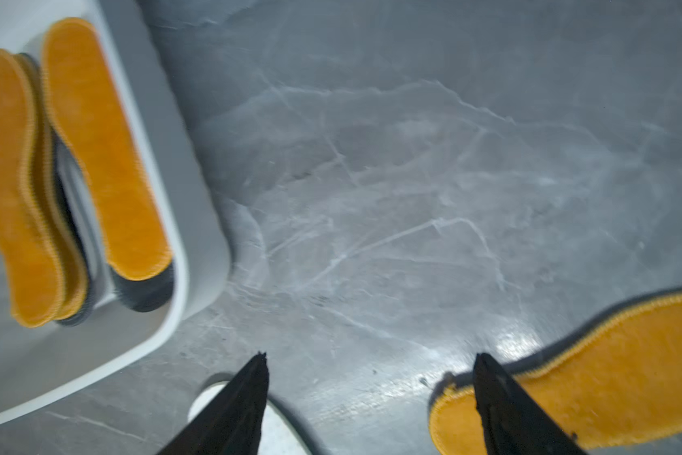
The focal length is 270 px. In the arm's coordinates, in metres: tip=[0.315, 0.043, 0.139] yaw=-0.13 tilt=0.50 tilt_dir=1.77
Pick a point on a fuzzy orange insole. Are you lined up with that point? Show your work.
Fuzzy orange insole: at (80, 95)
Spot straight below the gripper: (401, 282)
Offset right in the image ~ -0.282 m
Offset up in the image ~ 0.150 m
Image right, in the arm's axes = (cos(yaw), sin(yaw)) = (cos(-0.13), sin(-0.13)) = (0.992, -0.130)
Image up, in the arm's axes = (-sin(yaw), cos(yaw)) = (0.130, 0.992)
Move = offset right * image right + offset up * image up = -0.282 * (0.992, -0.130) + 0.150 * (0.130, 0.992) = (-0.260, 0.185) m
Target = tip + move = (0.315, 0.043) + (-0.260, 0.185) = (0.055, 0.228) m
Distance to move = sqrt((-0.260)**2 + 0.185**2) = 0.319 m
Lined up (within 0.02 m)? 0.319 >= 0.02, so no
